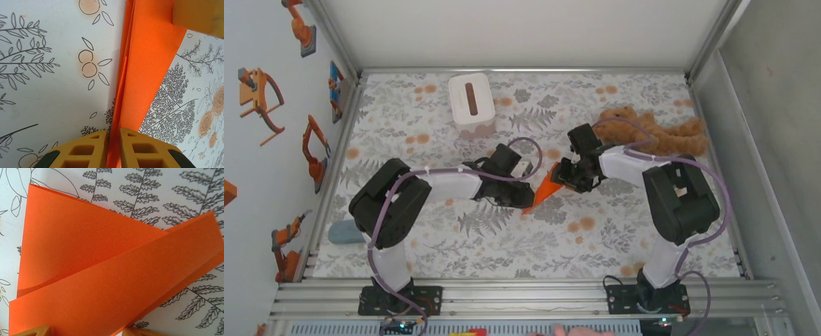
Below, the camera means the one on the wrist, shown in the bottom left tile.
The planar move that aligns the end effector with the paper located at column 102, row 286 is 0.5 centimetres to the right and 3.0 centimetres up.
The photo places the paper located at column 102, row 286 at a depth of 7.8 centimetres.
